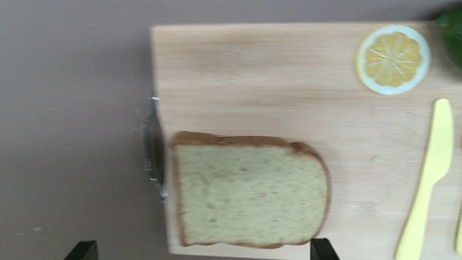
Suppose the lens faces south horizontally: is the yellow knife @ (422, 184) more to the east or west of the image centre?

west

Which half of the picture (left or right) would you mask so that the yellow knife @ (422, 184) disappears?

right

